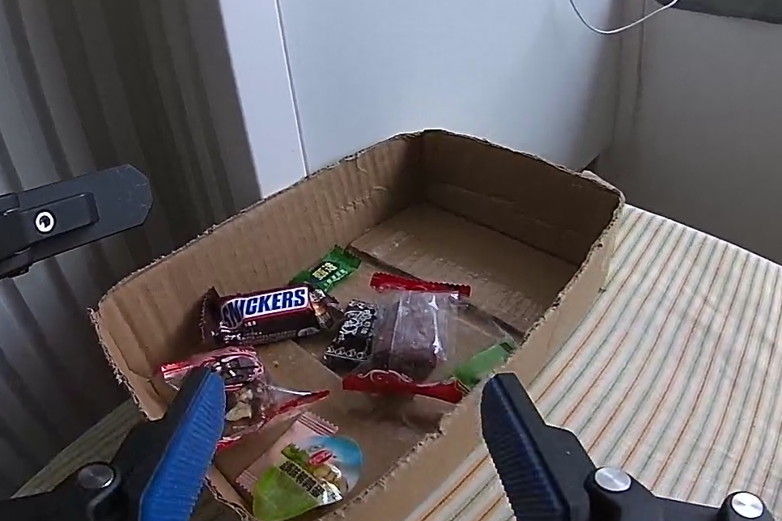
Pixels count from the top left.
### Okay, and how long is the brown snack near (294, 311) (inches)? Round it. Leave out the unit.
3

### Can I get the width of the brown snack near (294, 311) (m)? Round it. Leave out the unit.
0.03

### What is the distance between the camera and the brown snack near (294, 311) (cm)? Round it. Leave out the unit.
27

